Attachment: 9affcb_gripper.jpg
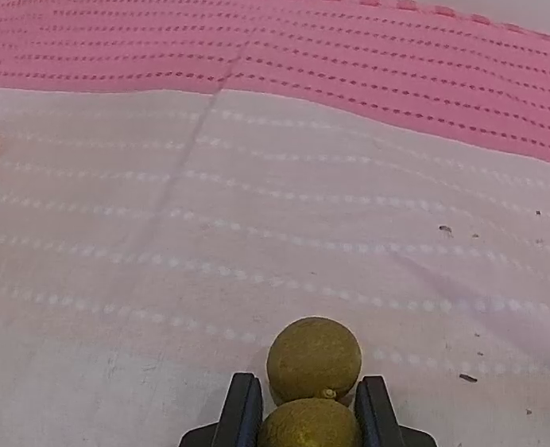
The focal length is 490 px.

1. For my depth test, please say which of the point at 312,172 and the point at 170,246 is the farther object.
the point at 312,172
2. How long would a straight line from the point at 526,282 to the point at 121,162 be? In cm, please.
~16.0 centimeters
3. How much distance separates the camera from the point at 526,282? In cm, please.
~15.6 centimeters
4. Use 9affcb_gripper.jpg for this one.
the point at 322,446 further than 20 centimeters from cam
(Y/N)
N
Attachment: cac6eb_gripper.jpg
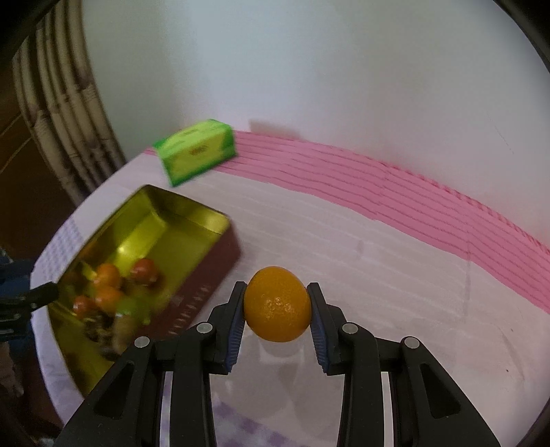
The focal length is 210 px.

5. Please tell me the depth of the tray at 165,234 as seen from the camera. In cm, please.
~25.0 centimeters
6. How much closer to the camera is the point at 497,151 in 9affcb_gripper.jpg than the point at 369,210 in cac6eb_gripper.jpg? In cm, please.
4.5 centimeters
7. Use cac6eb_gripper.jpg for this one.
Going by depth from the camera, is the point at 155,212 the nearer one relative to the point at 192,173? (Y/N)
Y
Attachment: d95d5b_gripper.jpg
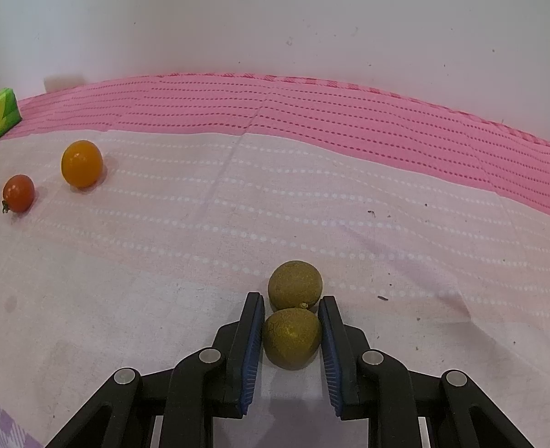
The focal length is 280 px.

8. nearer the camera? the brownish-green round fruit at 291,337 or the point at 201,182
the brownish-green round fruit at 291,337
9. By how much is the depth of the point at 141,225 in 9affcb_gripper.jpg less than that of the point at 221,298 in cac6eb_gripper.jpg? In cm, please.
2.6 centimeters
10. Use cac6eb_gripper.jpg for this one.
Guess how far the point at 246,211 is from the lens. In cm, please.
~26.8 centimeters
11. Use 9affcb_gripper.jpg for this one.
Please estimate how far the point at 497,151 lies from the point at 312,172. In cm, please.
~9.0 centimeters
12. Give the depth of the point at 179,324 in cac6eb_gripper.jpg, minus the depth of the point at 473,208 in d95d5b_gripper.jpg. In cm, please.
-2.4 centimeters
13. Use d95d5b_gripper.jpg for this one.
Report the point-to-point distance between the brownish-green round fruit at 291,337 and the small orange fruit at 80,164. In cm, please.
~18.1 centimeters
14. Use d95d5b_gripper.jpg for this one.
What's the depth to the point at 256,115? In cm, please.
~24.4 centimeters
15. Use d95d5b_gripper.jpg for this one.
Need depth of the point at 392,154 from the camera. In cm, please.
~21.7 centimeters
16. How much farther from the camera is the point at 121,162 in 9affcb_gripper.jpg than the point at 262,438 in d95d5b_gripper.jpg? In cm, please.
10.1 centimeters
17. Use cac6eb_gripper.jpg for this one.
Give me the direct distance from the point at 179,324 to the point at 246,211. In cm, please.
~16.0 centimeters
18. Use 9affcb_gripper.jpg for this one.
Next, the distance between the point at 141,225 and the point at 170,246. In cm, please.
~1.5 centimeters
